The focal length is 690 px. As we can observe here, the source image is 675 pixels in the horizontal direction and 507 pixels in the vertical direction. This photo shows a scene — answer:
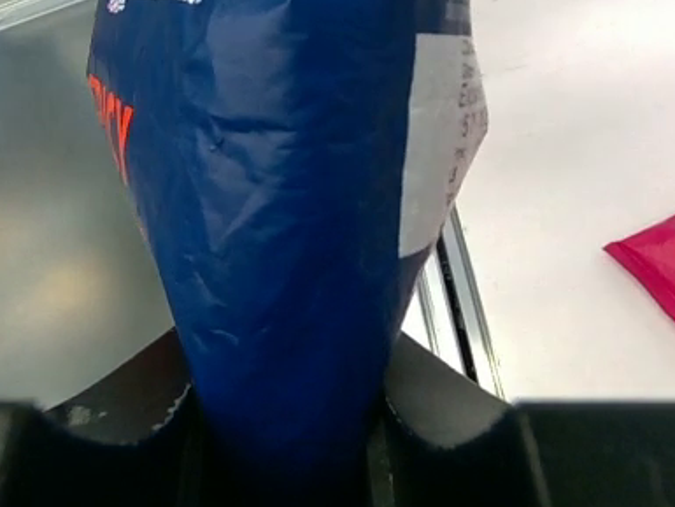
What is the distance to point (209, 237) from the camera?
7.3 centimetres

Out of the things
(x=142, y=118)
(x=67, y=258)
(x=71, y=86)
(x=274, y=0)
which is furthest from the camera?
(x=71, y=86)

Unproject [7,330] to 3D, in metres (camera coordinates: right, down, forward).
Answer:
(-0.288, 0.068, 0.589)

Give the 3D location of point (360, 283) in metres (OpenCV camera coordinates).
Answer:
(0.002, 0.003, 0.076)

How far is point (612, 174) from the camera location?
19.84 inches

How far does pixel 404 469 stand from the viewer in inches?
2.62

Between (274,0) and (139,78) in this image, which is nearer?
(274,0)

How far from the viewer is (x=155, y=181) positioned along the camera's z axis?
0.262 feet

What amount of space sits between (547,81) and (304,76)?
53.2 centimetres

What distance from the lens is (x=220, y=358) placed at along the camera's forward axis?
0.08m

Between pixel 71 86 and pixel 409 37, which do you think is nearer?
pixel 409 37

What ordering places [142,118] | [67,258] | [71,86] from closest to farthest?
[142,118], [67,258], [71,86]

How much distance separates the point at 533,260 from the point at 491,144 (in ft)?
0.34

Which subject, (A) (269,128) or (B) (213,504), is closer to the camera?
(A) (269,128)

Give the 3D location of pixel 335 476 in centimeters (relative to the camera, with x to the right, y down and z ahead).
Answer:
(0.0, 2.7, 8.8)

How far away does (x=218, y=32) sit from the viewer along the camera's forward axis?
0.209 ft

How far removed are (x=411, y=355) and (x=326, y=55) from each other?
4.8 centimetres

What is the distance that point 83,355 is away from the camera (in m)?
0.56

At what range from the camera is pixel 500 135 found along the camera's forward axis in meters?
0.54

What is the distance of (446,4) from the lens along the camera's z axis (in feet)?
0.23

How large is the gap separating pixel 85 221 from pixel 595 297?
43.2 centimetres

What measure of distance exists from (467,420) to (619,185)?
47.0 centimetres

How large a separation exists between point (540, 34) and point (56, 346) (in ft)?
1.58
